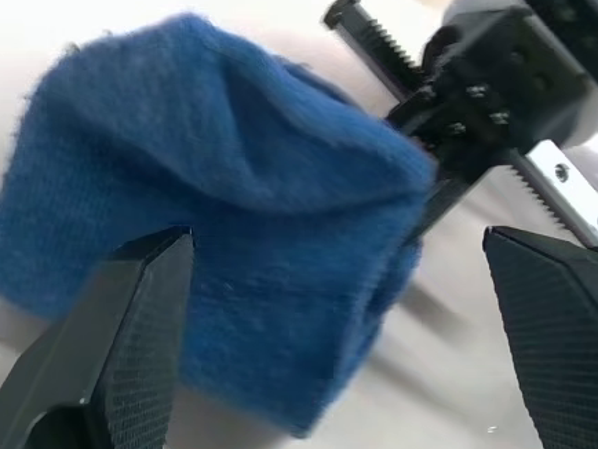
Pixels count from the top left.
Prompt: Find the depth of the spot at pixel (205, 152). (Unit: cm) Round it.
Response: Approximately 10 centimeters.

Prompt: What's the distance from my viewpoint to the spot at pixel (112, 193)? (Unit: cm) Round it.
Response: Maybe 11 centimeters.

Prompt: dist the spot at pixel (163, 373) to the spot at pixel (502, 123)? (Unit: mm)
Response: It comes to 111 millimeters.

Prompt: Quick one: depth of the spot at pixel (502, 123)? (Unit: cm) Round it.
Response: Its depth is about 15 centimeters.

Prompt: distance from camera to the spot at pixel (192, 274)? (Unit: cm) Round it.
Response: Looks like 11 centimeters.

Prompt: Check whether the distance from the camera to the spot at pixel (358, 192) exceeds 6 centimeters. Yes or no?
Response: yes

